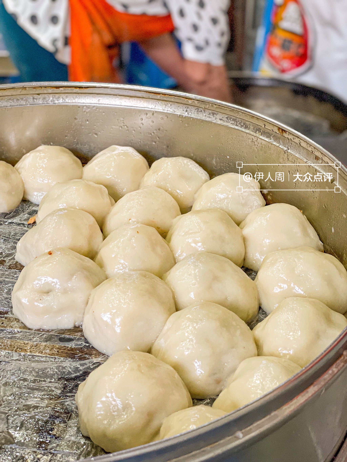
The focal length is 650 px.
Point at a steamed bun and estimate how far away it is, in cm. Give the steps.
Location: (128, 400)
Opposite edges: (80, 427), (177, 374)
Apparent size = √((177 − 80)² + (427 − 374)²) = 111 px
Actual size ≈ 7.3 cm
Distance from the camera = focal length × actual size / apparent size = 650 × 7.3 / 111 = 42.7 cm
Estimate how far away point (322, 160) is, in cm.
52.9
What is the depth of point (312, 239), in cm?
53.8
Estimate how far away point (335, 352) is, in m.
0.396
